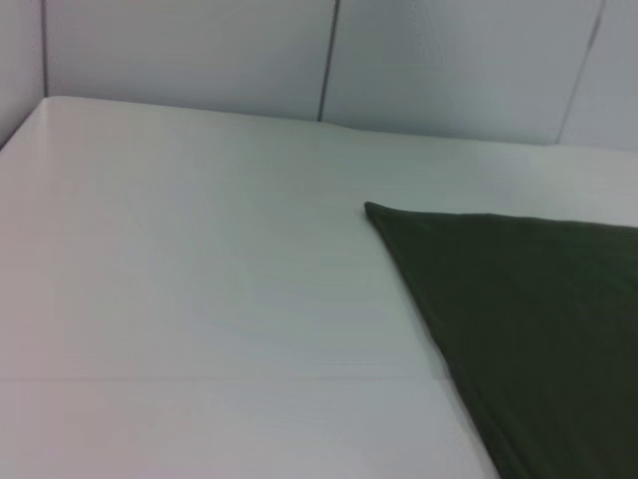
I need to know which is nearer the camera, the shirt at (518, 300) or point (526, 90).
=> The shirt at (518, 300)
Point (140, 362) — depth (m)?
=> 0.369 meters
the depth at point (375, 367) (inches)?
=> 15.7 inches
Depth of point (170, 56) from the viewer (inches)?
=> 32.9 inches
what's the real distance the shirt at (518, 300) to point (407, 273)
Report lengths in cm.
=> 9.3 centimeters
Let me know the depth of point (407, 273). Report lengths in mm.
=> 520 millimeters
